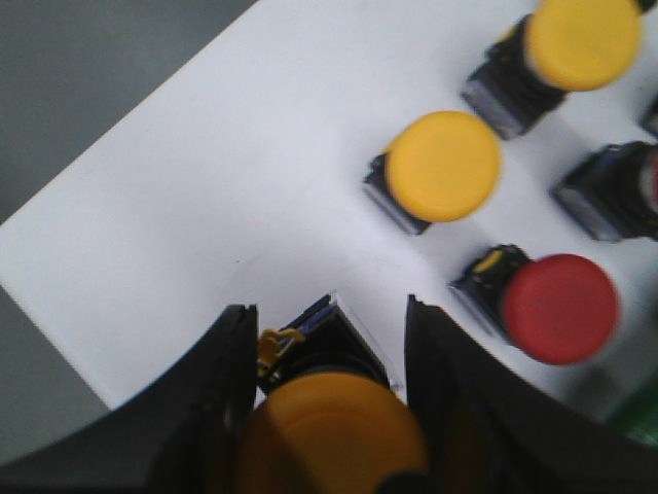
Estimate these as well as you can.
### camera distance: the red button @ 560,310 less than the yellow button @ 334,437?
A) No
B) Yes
A)

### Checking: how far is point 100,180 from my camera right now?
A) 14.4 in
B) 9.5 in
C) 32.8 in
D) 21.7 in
B)

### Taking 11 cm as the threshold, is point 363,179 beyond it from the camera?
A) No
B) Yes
B)

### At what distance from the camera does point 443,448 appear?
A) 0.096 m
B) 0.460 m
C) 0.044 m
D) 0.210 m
A)

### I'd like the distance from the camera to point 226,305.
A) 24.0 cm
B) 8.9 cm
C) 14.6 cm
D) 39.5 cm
A)

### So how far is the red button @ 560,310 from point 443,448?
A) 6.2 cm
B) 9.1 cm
B)

